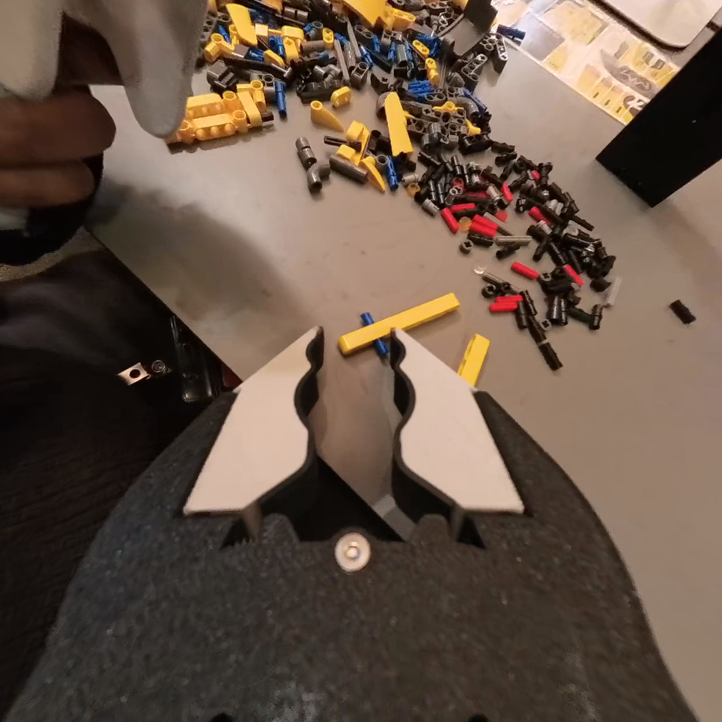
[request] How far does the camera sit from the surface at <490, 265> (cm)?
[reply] 18.6cm
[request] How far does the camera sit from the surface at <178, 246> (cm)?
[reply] 15.8cm
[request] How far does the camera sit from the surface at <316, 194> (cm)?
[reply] 18.1cm
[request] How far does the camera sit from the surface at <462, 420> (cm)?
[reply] 8.5cm
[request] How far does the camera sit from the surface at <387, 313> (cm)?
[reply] 16.6cm
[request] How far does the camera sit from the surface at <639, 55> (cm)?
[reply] 28.1cm
